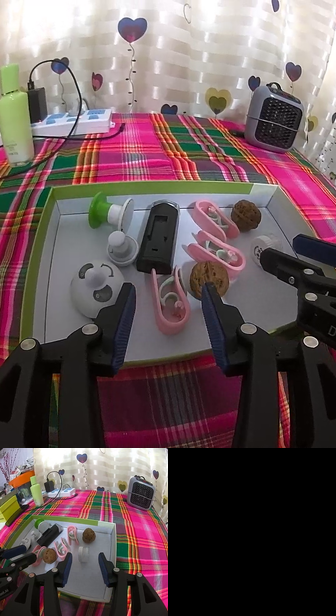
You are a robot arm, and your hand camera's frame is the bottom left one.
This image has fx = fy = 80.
How far back from the lens is point <47, 568>? Give it in inches. Answer in JSON. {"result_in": 5.1}
Camera-to-small white jar near <84, 554> range? Give it in inches. Answer in JSON. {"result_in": 5.3}
Point <125, 497> or point <82, 507>, farther from camera? Answer in JSON. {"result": "point <125, 497>"}
